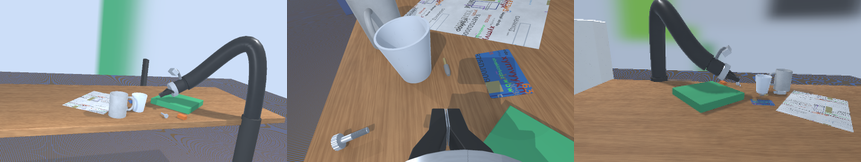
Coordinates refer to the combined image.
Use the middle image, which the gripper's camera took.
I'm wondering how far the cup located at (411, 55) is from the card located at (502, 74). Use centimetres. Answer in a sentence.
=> A straight line from the card located at (502, 74) to the cup located at (411, 55) would be 13.3 centimetres long.
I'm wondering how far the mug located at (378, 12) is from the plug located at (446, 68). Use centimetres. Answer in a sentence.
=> A straight line from the plug located at (446, 68) to the mug located at (378, 12) would be 14.4 centimetres long.
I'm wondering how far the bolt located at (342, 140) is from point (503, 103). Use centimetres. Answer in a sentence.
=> A straight line from point (503, 103) to the bolt located at (342, 140) would be 20.4 centimetres long.
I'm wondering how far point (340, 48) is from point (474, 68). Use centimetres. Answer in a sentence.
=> A straight line from point (474, 68) to point (340, 48) would be 208.8 centimetres long.
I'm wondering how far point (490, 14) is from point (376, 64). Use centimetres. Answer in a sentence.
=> A straight line from point (376, 64) to point (490, 14) would be 25.5 centimetres long.
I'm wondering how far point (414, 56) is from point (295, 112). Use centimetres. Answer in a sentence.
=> A straight line from point (295, 112) to point (414, 56) would be 171.9 centimetres long.
